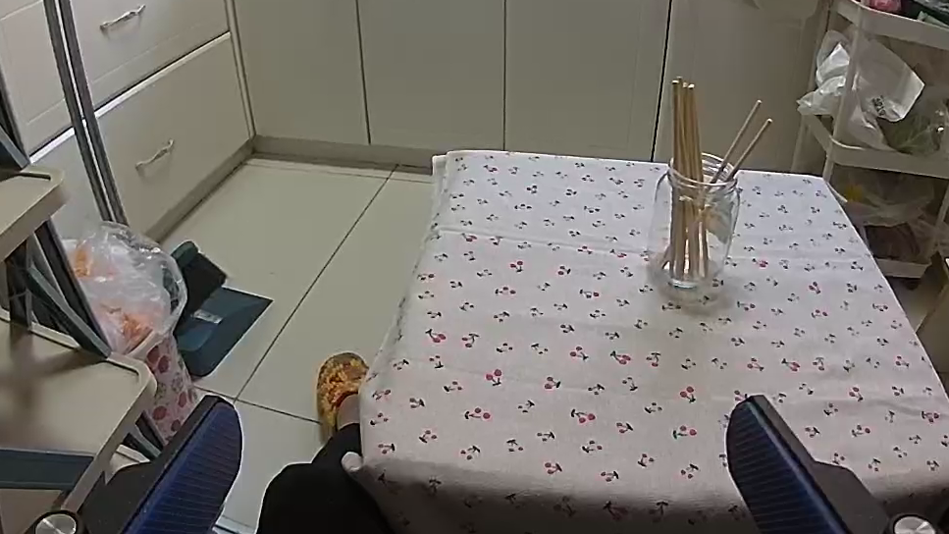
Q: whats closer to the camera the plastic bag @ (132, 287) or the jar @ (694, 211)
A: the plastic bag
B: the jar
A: B: the jar
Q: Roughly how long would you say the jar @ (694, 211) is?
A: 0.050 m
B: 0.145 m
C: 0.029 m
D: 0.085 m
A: B: 0.145 m
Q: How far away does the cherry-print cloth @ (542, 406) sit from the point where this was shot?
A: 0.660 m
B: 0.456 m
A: B: 0.456 m
